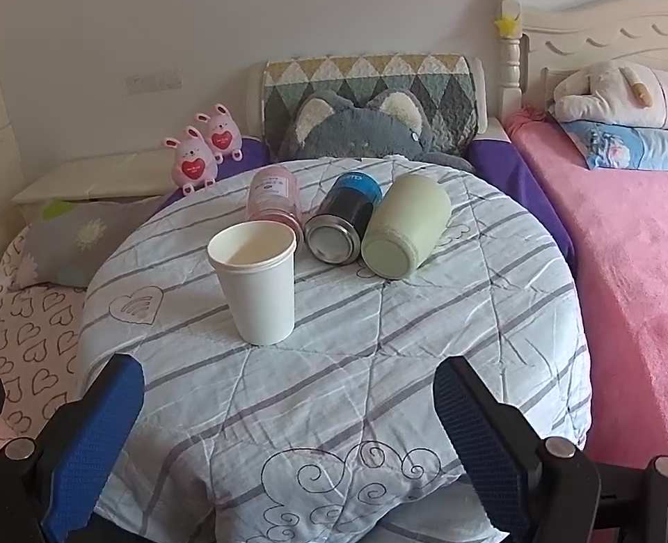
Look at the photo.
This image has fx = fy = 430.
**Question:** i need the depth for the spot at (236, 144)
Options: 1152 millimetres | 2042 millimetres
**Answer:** 1152 millimetres

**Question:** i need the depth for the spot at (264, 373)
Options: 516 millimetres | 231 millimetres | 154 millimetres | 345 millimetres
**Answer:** 345 millimetres

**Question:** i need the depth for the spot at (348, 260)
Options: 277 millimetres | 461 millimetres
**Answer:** 461 millimetres

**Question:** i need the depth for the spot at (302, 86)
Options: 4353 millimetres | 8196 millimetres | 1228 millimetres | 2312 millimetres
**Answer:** 1228 millimetres

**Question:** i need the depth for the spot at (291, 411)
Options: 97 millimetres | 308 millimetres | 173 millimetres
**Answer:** 308 millimetres

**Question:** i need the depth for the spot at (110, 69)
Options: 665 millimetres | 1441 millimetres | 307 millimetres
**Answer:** 1441 millimetres

